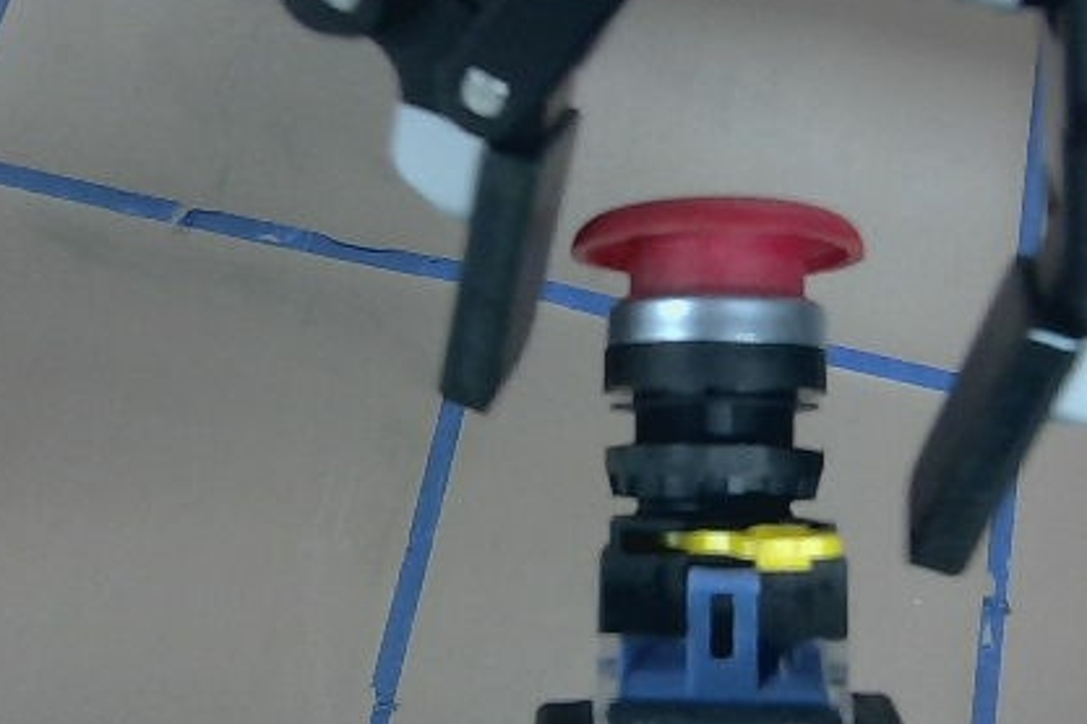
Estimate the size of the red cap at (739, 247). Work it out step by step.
Real span ~ 3.6 cm
Opposite edges: (574, 247), (861, 247)
Span in pixels = 861 - 574 = 287 px
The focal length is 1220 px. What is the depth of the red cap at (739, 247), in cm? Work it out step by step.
Distance = focal length * real span / span in pixels = 1220 * 3.6 / 287 = 15.3 cm
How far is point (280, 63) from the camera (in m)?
0.521
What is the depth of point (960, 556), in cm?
15.8
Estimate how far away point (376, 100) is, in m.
0.522
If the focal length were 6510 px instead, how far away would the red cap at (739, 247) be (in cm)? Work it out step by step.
Distance = focal length * real span / span in pixels = 6510 * 3.6 / 287 = 81.7 cm
